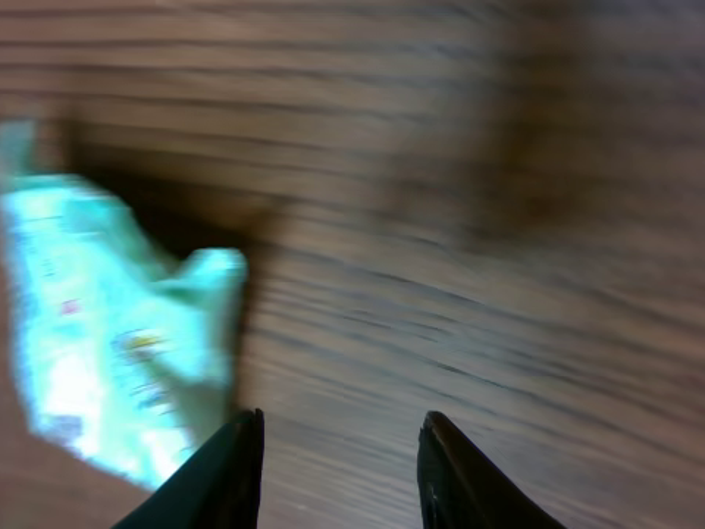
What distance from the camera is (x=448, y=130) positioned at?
10.5 cm

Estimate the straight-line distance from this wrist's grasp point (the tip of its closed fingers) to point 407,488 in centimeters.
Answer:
7.8

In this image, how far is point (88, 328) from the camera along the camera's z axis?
137 mm

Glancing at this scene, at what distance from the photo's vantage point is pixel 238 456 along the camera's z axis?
2.96 inches

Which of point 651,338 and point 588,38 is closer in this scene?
point 588,38

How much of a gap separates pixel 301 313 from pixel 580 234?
2.96 inches

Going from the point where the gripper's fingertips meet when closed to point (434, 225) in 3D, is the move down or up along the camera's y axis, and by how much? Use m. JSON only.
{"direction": "up", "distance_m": 0.044}

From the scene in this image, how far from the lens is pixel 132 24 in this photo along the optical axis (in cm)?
11.2

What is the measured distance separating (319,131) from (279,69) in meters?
0.016

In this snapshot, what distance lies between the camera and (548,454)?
0.448 ft

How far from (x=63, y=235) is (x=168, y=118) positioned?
45mm

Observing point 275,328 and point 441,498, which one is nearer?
point 441,498

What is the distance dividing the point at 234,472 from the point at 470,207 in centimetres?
7.5

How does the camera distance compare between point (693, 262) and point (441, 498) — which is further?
point (693, 262)

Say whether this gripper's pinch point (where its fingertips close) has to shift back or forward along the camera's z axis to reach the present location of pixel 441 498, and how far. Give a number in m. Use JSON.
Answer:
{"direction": "back", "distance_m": 0.018}

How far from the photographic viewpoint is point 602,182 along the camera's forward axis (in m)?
0.101

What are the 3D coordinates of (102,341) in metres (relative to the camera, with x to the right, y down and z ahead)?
(-0.074, 0.023, 0.138)

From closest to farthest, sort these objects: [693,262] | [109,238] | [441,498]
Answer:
[441,498] → [693,262] → [109,238]

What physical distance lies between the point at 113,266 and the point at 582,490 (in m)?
0.148

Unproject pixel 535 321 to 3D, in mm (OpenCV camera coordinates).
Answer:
(45, 14, 119)

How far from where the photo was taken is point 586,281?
4.39 inches

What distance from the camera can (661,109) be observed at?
3.65 inches

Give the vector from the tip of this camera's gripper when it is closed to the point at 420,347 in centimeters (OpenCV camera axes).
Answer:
(2.2, -1.2, 3.7)

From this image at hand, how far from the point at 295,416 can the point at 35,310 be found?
87 millimetres

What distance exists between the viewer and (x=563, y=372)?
12.4cm

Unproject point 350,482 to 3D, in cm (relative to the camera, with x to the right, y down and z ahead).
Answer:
(-0.1, 7.5, 16.5)

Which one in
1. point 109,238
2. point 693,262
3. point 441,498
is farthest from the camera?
point 109,238
